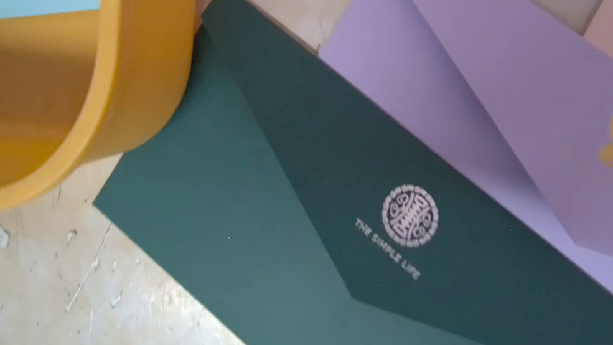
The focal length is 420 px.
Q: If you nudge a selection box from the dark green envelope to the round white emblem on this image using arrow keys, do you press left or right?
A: right
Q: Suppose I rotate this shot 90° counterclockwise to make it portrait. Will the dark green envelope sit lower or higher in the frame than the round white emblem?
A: lower
